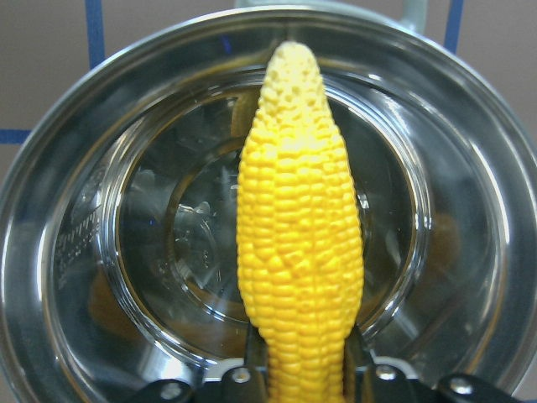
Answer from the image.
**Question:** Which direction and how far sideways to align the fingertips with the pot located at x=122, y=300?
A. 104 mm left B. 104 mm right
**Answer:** A.

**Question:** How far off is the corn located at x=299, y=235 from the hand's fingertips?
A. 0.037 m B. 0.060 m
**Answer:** B.

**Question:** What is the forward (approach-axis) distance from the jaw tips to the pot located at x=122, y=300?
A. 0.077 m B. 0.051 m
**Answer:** A.

